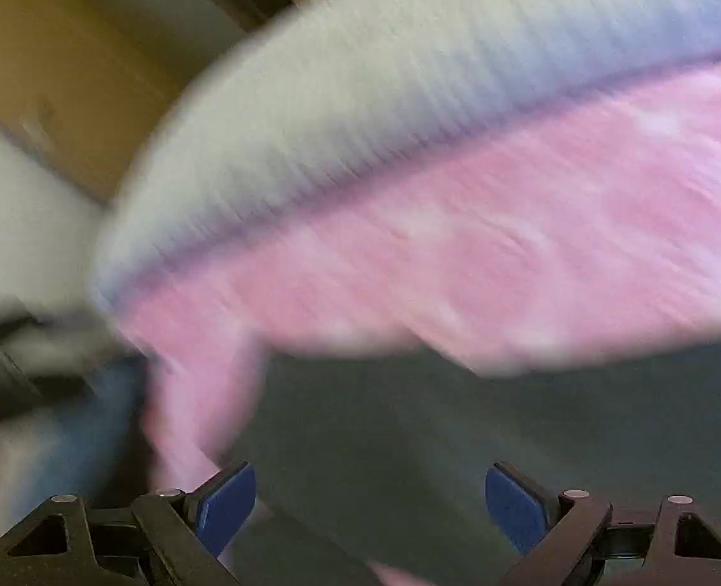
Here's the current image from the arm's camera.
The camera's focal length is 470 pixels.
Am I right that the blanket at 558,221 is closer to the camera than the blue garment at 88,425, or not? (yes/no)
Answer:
yes
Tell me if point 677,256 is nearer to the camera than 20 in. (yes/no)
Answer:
yes
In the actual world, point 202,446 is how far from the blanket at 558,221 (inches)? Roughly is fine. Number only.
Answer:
17
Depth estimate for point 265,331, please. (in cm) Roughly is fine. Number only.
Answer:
53
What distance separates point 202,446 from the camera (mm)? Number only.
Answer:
490
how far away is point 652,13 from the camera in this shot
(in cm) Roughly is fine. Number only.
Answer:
35
